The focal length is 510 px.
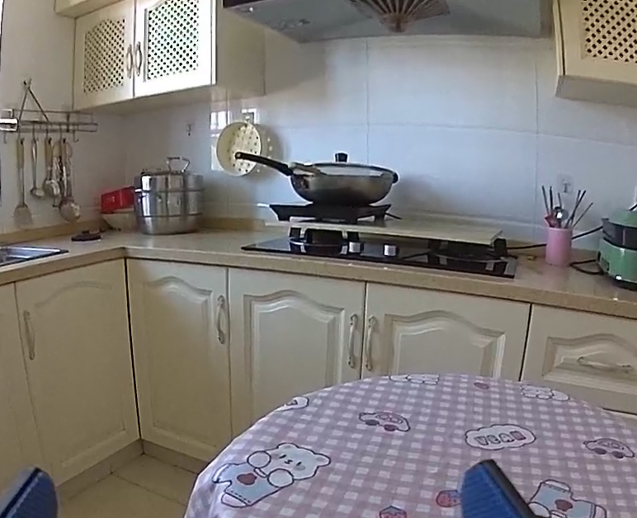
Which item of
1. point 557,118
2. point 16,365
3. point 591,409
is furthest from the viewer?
point 557,118

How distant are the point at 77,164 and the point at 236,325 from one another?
3.825 ft

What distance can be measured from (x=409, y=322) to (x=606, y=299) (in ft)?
1.59

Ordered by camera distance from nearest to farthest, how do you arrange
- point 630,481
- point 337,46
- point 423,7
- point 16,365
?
1. point 630,481
2. point 16,365
3. point 423,7
4. point 337,46

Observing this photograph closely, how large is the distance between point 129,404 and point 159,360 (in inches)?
8.98

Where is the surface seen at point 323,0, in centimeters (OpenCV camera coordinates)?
(3.3, -76.9, 136.9)

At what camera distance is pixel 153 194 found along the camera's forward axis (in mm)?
1871

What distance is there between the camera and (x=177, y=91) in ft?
5.84

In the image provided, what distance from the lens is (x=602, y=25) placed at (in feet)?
3.75

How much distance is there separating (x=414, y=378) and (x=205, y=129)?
5.350ft

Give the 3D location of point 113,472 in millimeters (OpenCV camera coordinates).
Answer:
(-717, 744, 1569)

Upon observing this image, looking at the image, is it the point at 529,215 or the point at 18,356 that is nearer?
the point at 18,356

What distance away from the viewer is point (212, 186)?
2.10m

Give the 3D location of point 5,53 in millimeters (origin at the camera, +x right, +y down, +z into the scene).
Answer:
(-1200, -873, 1627)

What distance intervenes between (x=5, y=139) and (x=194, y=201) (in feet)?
2.68

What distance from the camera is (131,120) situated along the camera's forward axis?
224.2cm

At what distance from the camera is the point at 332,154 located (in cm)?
187.2

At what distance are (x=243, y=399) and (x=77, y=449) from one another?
583 millimetres

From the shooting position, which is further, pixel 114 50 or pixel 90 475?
pixel 114 50

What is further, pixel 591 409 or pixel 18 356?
pixel 18 356

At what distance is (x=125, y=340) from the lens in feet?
5.29

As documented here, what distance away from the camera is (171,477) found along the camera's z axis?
1584 millimetres

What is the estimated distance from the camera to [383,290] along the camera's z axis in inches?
49.12
